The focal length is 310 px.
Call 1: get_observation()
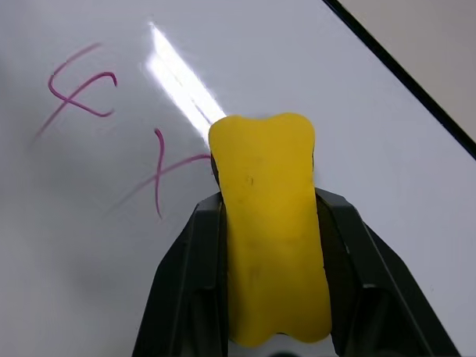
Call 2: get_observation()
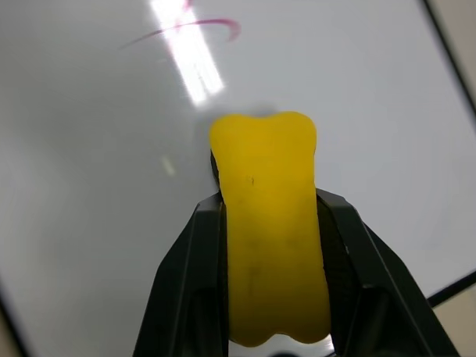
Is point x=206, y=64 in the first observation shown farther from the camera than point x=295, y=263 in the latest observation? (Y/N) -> Y.
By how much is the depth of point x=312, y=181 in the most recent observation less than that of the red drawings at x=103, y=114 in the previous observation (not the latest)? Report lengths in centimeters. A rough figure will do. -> 4
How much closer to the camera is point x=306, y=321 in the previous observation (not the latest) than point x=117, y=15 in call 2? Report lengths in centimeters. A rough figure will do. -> 3
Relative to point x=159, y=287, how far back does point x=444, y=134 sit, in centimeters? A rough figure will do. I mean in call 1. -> 6
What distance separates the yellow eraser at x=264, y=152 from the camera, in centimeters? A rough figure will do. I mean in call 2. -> 9
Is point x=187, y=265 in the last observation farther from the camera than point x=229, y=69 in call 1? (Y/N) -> N.
